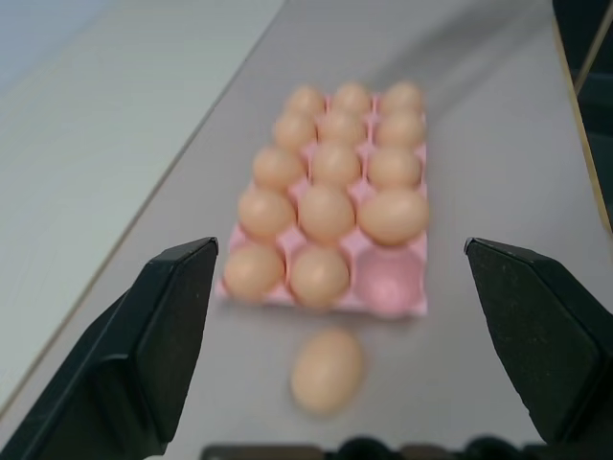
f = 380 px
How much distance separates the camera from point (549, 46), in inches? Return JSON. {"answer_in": 16}
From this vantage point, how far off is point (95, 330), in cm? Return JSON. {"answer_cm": 6}
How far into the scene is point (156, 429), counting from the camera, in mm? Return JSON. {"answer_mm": 68}
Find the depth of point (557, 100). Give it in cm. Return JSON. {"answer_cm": 35}
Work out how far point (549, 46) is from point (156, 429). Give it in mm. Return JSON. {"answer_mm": 512}
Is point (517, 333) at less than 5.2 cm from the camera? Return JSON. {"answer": false}
